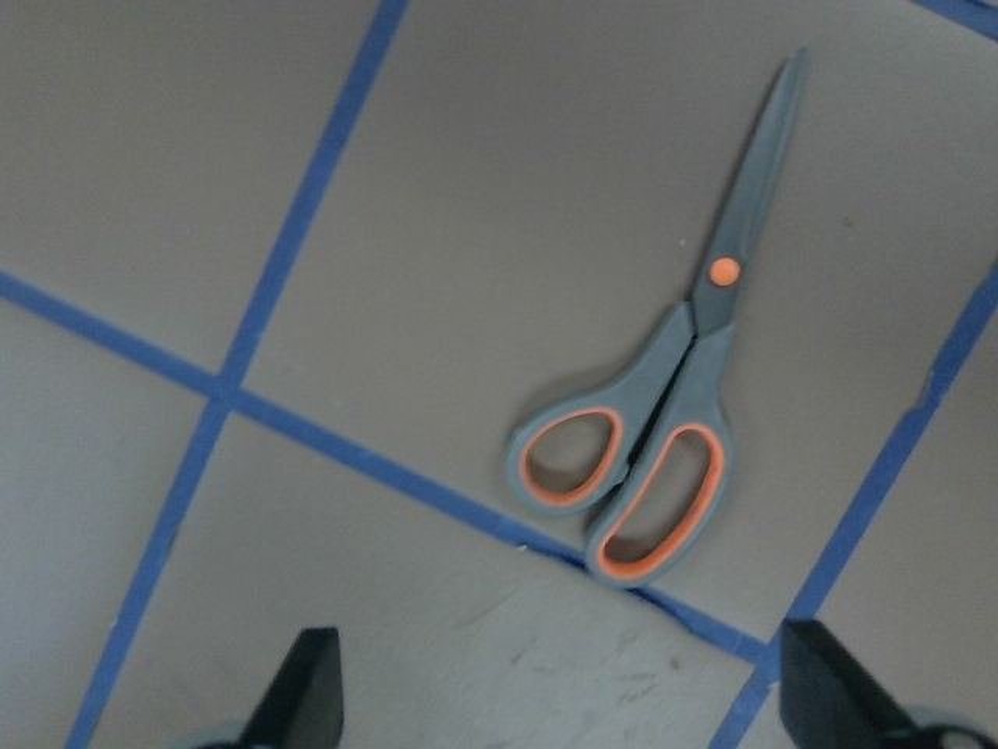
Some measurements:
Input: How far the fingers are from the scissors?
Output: approximately 13.3 cm
